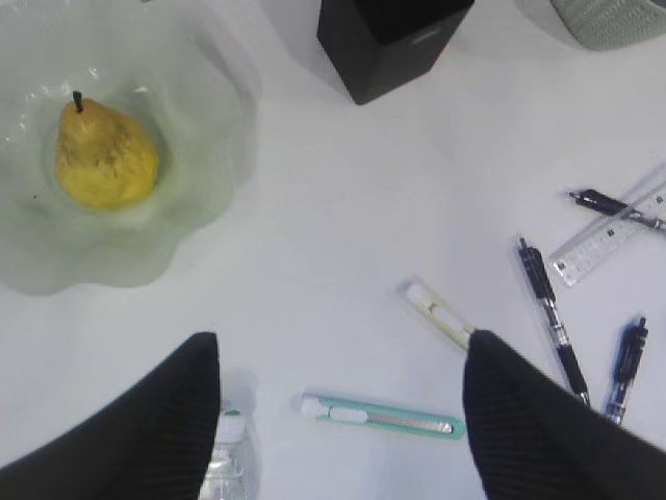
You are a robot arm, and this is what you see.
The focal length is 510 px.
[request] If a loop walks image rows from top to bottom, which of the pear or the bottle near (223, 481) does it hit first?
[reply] the pear
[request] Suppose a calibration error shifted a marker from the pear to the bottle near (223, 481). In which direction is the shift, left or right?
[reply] right
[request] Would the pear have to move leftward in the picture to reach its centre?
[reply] no
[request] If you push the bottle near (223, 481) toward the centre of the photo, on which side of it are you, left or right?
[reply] left
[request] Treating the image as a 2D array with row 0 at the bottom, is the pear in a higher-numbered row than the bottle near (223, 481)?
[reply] yes
